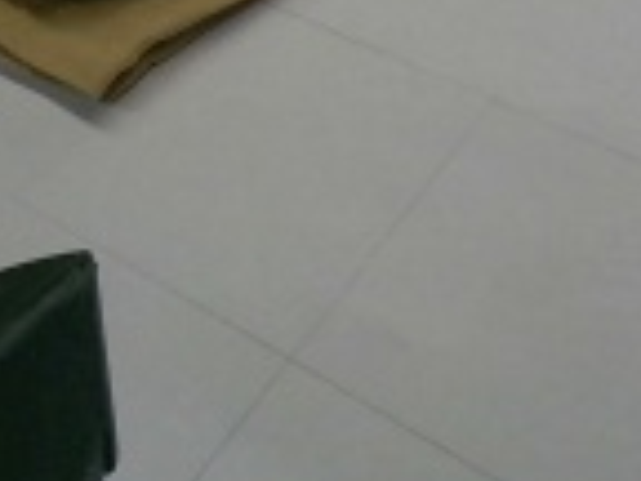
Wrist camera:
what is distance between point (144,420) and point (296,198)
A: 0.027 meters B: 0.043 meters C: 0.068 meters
C: 0.068 meters

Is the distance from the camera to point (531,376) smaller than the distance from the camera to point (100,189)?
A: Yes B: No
A: Yes

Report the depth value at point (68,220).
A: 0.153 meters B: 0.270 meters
B: 0.270 meters

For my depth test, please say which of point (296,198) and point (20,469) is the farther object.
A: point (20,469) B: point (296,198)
B: point (296,198)

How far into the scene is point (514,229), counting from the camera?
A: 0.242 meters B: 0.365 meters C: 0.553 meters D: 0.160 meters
A: 0.242 meters

